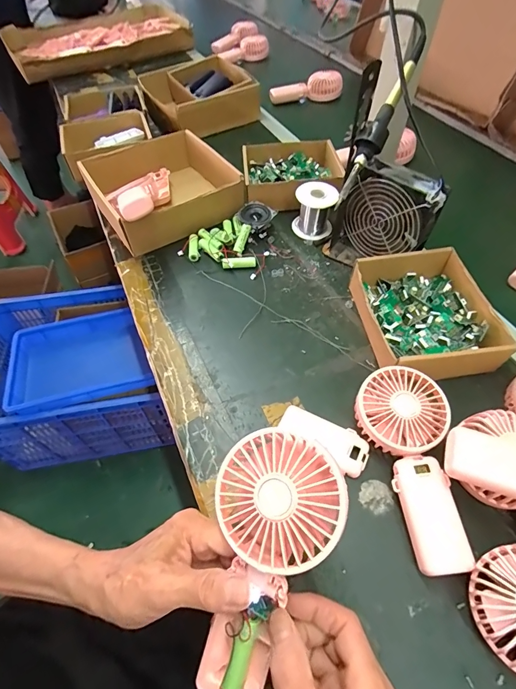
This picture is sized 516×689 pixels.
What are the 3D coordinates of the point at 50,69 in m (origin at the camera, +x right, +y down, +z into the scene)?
(-0.570, -0.756, 0.974)

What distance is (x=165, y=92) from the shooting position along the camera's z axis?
839mm

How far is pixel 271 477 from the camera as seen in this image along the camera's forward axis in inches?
9.36

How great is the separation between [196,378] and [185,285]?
0.504 feet

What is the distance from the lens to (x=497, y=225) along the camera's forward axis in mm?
707

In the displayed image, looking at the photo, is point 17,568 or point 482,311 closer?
point 17,568

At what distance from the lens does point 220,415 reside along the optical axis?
1.317 ft

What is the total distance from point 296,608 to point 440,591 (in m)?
0.147

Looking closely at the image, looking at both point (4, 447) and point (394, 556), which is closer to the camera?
point (394, 556)

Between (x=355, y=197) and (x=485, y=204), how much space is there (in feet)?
1.406

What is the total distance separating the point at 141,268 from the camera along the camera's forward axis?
0.534 meters

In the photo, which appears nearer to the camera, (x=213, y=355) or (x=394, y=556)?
(x=394, y=556)

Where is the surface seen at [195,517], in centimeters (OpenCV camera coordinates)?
(-4.8, 13.2, 27.1)

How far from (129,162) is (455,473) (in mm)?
681

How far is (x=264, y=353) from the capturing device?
0.443 metres

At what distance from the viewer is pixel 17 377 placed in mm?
895

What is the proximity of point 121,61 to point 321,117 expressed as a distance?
60.1cm

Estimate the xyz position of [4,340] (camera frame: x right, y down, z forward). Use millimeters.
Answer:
(-746, -12, 1040)

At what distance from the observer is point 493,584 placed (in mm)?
281

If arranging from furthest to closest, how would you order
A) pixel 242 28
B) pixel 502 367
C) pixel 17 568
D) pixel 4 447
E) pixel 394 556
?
pixel 242 28, pixel 4 447, pixel 502 367, pixel 394 556, pixel 17 568

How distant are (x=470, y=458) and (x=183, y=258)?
442 millimetres

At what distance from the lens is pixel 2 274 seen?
1.157 meters

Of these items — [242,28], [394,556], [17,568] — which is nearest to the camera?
[17,568]
